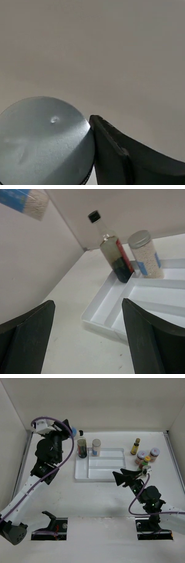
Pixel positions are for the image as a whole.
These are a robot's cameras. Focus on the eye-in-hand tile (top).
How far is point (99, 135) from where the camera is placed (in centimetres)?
12.3

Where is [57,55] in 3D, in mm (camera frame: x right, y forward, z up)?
(-83, 562, 87)

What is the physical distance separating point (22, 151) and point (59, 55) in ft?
1.524

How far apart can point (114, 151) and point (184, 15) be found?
1.727ft

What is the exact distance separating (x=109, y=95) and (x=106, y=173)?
555mm

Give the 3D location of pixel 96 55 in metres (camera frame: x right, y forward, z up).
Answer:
(0.007, 0.577, 0.089)

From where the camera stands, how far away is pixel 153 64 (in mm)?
619

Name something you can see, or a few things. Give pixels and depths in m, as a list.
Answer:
- raised jar (42, 149): 0.118 m

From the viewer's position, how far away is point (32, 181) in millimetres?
111

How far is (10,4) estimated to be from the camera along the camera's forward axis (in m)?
0.471

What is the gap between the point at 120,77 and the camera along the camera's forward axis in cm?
62.9

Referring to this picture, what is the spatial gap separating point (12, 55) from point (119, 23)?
251 mm

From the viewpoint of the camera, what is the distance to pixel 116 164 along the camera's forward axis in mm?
91

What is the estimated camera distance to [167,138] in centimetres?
80.9

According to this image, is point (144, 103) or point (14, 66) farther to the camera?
point (144, 103)

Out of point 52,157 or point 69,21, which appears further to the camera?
point 69,21

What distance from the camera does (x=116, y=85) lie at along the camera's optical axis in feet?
2.112

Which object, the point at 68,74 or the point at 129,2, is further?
the point at 68,74
